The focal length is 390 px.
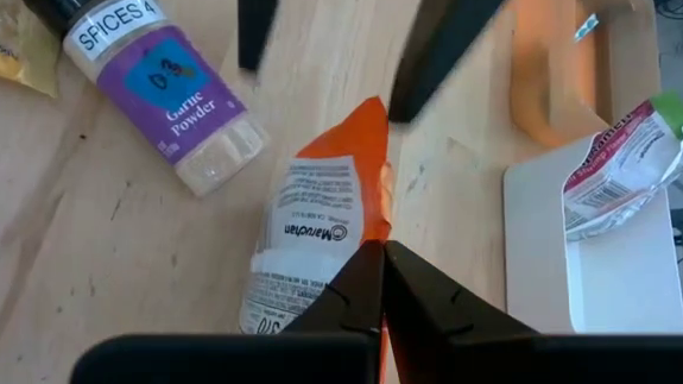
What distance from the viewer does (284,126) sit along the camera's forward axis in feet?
0.782

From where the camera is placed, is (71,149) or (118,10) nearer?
(118,10)

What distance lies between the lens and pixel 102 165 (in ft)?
0.593

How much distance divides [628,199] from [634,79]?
0.240m

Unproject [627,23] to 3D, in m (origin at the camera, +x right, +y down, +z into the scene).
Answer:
(0.371, -0.218, 0.484)

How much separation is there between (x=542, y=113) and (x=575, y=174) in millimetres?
82

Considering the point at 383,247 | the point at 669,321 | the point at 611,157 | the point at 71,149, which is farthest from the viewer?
the point at 669,321

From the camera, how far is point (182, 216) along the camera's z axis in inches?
7.75

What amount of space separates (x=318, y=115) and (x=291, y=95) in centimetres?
2.2

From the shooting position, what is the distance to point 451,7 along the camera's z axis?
0.266 feet

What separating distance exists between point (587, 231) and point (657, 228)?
0.069 metres

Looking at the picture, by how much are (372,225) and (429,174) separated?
0.656ft

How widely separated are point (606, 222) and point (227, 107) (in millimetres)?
329

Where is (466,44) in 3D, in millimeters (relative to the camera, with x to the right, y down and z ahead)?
(27, -32, 82)

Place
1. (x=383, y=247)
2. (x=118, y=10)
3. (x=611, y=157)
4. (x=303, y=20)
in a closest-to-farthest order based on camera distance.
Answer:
1. (x=383, y=247)
2. (x=118, y=10)
3. (x=303, y=20)
4. (x=611, y=157)

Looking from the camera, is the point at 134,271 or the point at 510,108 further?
the point at 510,108

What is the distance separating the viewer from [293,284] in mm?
129

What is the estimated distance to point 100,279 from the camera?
0.568 ft

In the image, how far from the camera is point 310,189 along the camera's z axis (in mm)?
132

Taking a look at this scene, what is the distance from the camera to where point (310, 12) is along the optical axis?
26.3 centimetres

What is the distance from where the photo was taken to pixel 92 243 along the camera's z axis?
0.174 meters

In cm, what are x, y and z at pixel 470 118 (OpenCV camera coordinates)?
(11.7, -6.7, 34.3)

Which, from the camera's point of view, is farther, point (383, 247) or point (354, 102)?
point (354, 102)
